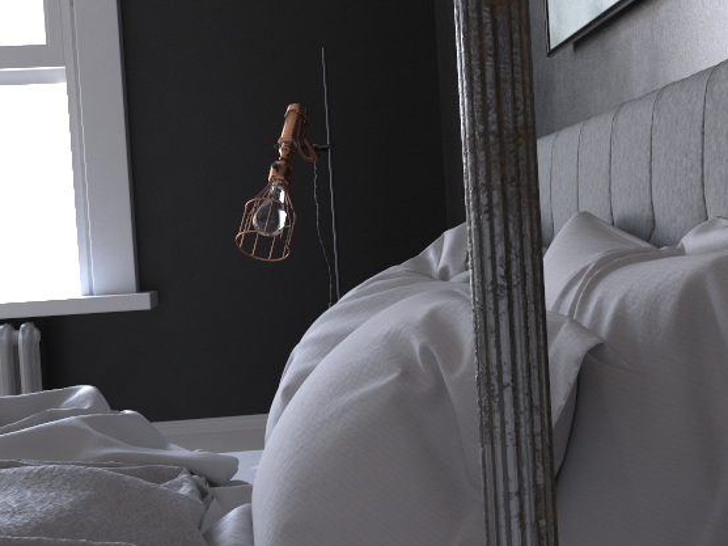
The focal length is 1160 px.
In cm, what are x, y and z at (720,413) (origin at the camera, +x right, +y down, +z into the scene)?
(42, 16, 135)

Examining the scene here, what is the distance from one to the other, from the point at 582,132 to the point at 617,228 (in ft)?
1.60

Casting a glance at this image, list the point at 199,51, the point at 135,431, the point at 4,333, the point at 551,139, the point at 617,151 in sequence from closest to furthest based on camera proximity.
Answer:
the point at 617,151, the point at 135,431, the point at 551,139, the point at 4,333, the point at 199,51

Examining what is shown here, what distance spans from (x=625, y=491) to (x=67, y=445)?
1.15m

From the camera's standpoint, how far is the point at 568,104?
2986mm

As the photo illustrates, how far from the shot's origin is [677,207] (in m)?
1.71

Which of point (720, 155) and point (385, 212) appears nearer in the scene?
point (720, 155)

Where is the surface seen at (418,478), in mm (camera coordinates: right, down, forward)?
(66, 249, 1402)

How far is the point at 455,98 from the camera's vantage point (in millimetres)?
4845

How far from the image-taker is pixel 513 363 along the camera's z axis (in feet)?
1.67

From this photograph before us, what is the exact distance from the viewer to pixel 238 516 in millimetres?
1841

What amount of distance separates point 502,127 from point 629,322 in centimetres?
97

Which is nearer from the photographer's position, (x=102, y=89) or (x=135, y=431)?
(x=135, y=431)

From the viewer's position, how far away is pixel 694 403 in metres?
1.35

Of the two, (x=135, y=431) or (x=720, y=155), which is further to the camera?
(x=135, y=431)

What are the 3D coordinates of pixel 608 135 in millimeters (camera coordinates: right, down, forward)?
(444, -250, 2097)

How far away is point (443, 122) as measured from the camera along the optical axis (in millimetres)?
5221

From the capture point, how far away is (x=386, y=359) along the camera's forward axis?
4.88 ft

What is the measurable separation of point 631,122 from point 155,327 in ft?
11.7

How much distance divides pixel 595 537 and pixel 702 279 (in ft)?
1.10

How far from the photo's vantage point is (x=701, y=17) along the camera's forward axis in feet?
6.68

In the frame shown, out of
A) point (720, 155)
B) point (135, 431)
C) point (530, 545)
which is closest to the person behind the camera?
point (530, 545)

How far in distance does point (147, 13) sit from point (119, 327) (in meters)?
1.39
